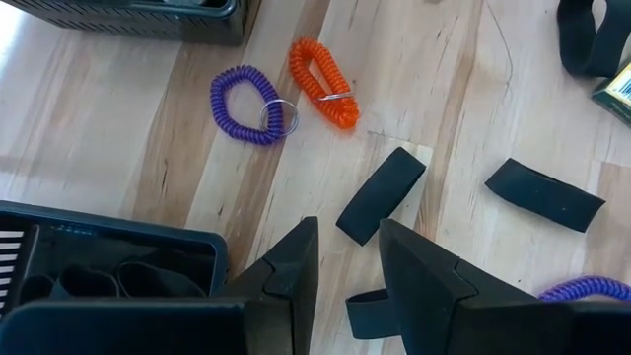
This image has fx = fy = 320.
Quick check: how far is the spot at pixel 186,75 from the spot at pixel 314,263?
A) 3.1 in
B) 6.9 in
B
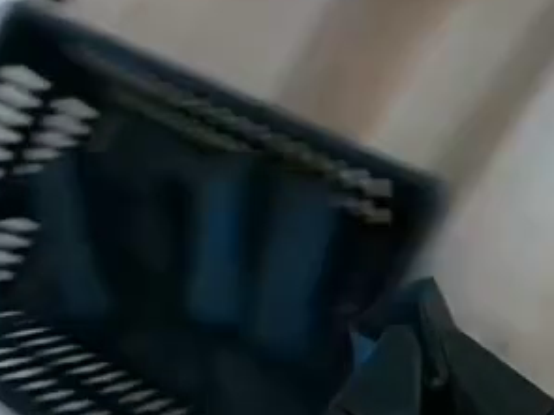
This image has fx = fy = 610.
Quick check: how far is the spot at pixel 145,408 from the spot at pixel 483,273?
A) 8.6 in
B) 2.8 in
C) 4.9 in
C
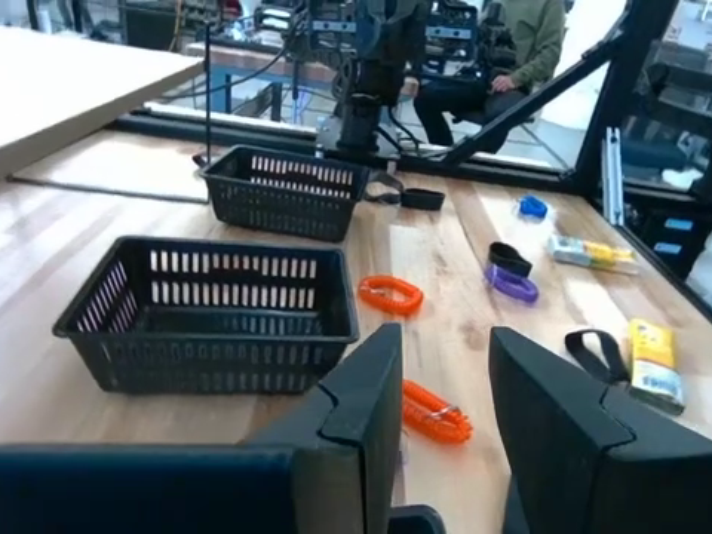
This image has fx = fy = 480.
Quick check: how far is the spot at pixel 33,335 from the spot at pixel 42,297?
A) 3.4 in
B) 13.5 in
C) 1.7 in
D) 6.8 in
C
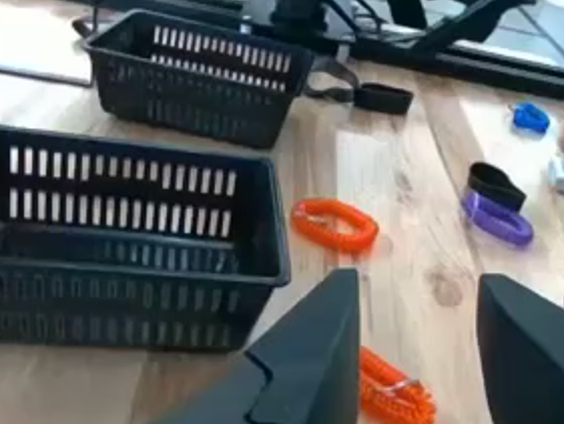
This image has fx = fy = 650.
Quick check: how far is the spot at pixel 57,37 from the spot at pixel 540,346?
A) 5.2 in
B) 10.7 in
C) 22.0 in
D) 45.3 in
C
